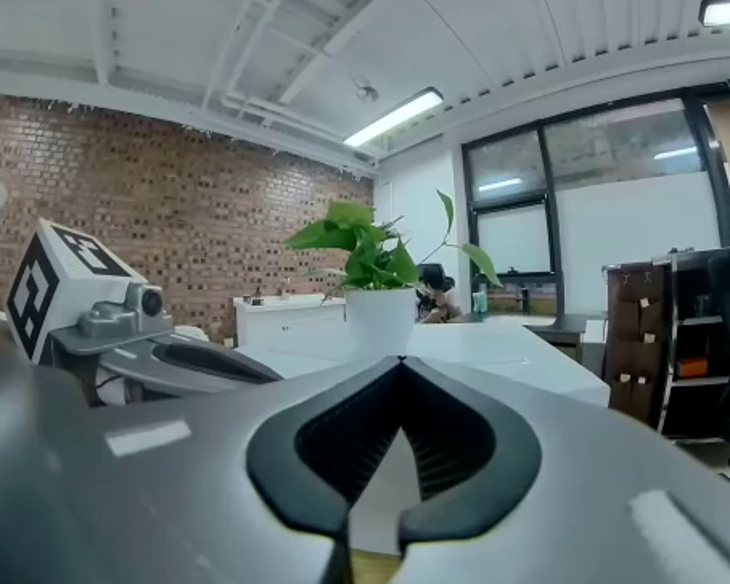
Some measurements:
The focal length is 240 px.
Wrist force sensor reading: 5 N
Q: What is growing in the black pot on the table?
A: The pot is in fact white, and it holds a leafy green plant.
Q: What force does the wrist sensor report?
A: 5 N
Q: Judge whether point [229, 192] lies more than 3.6 meters away from the camera. (Y/N)
A: N
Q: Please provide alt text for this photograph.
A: A gripper faces a potted plant on a white table in a room with a brick wall and dark-framed windows.
Q: Please compare point [459, 333] and the plant seen at [377, 242] and say which is nearer to the camera.
A: The plant seen at [377, 242] is nearer.
Q: What's the difference between how far point [330, 82] is and how far point [595, 219] is from the camera in metres? No need to be exact.
A: About 0.3 meters.
Q: Estimate the distance from the camera to point [616, 243]. Give it in metres. No need to be exact.
A: Looks like 1.4 meters.
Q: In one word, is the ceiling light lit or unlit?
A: Lit
